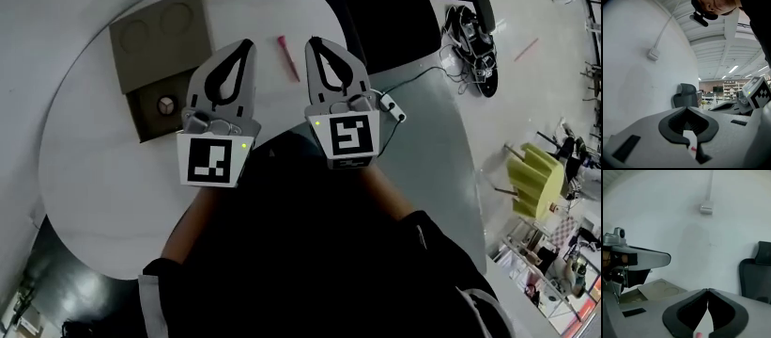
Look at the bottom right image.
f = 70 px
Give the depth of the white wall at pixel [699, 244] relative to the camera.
The depth is 47.8 centimetres.
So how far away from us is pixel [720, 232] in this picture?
Estimated at 43.4 centimetres.
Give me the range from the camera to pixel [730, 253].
Approximately 43.0 centimetres.
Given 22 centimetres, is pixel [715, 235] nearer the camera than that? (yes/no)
no
